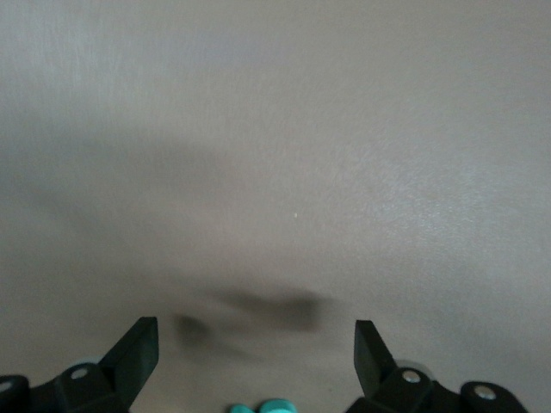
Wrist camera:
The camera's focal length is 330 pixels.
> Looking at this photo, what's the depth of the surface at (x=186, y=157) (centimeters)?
about 15.3 cm
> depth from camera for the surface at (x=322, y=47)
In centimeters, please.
about 15.3 cm
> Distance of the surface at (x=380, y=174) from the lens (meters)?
about 0.162 m
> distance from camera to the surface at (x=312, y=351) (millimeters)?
about 168 mm
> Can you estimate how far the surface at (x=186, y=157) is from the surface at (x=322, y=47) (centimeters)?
about 8.0 cm
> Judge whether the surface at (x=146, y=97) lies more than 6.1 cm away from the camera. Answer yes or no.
yes
